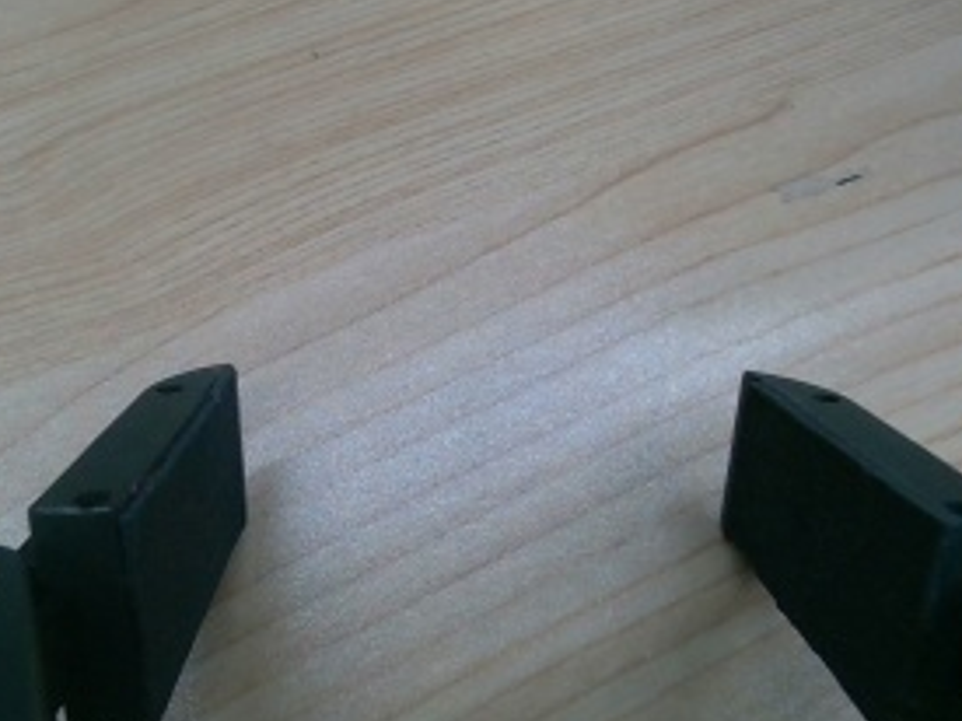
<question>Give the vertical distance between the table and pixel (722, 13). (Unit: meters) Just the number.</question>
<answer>0.000</answer>
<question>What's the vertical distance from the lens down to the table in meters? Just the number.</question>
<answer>0.102</answer>
